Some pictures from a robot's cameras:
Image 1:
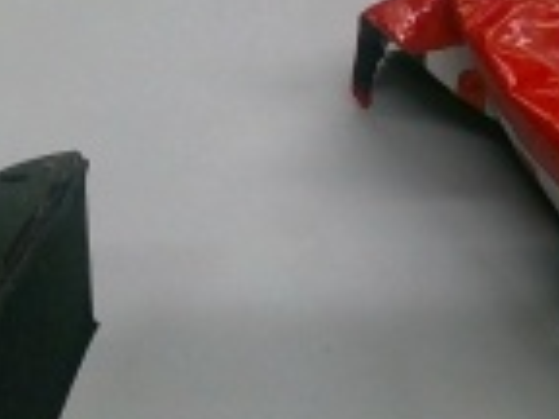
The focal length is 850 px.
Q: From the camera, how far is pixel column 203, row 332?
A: roughly 5 inches
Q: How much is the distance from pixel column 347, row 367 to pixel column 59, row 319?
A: roughly 2 inches
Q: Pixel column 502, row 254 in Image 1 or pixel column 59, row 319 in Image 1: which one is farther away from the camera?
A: pixel column 502, row 254 in Image 1
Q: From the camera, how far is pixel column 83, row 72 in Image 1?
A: roughly 7 inches
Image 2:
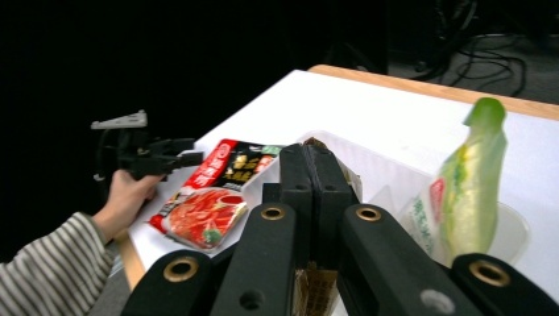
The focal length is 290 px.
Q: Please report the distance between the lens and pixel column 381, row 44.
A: roughly 60 inches
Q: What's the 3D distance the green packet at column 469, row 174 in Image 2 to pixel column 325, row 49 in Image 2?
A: roughly 62 inches
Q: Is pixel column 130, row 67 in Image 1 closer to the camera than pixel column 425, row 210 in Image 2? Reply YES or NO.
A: YES
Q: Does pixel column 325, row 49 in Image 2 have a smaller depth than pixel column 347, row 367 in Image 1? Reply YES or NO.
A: NO
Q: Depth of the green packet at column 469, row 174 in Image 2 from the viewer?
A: roughly 7 inches
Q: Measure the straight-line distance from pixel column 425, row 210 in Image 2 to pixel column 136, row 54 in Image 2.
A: roughly 43 inches
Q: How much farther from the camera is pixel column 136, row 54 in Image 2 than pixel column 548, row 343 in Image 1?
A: 34 inches
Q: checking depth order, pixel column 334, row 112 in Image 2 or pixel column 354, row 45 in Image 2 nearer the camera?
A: pixel column 334, row 112 in Image 2
